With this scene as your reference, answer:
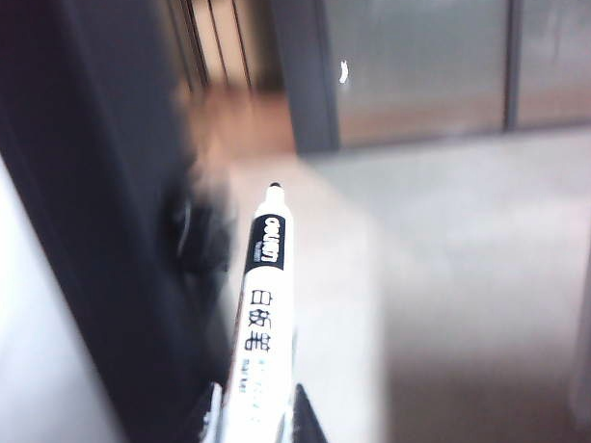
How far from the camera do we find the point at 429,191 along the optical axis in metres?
2.13

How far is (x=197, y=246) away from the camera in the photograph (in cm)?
10.3

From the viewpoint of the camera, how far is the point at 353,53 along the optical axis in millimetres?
2509

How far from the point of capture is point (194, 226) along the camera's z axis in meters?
0.10

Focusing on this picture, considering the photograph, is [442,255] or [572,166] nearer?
[442,255]

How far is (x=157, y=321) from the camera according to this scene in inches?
4.11

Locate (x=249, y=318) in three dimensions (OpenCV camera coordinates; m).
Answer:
(-0.011, 0.023, 0.104)

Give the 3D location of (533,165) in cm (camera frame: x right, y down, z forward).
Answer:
(120.6, -28.6, 222.6)

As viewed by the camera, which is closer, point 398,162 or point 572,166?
point 572,166

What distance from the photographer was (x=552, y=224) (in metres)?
1.73

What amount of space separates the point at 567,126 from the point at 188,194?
3.04 m

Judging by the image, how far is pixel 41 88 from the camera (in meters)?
0.08

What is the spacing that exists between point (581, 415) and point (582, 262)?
662 millimetres

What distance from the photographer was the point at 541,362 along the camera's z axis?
3.821 ft

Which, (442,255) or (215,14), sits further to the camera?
(215,14)

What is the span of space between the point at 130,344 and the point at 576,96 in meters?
3.03

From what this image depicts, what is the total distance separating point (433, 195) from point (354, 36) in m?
1.05

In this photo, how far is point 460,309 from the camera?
4.519 ft

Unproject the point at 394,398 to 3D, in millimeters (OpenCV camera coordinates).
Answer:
(254, 453, 1124)

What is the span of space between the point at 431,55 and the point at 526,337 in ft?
5.85

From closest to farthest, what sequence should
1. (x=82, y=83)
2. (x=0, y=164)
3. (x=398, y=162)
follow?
(x=82, y=83) < (x=0, y=164) < (x=398, y=162)

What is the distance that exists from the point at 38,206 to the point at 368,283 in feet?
4.94

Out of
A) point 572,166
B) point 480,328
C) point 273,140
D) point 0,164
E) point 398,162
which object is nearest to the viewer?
point 0,164
